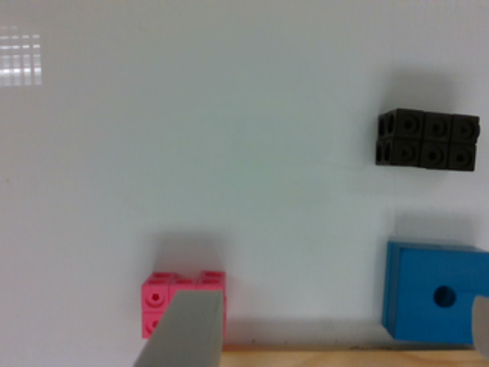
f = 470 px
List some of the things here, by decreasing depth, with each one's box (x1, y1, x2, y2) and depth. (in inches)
black cube block: [376, 141, 385, 165], 14.3 in
pink cube block: [197, 271, 226, 298], 13.6 in
blue block: [382, 242, 489, 344], 13.6 in
pink cube block: [170, 278, 196, 301], 13.3 in
pink cube block: [142, 312, 164, 339], 13.2 in
pink cube block: [142, 272, 177, 312], 13.2 in
black cube block: [448, 144, 477, 171], 13.2 in
black cube block: [419, 141, 448, 170], 13.2 in
black cube block: [377, 139, 420, 167], 13.1 in
black cube block: [451, 115, 480, 144], 13.1 in
black cube block: [423, 112, 452, 142], 13.0 in
black cube block: [379, 109, 423, 139], 13.0 in

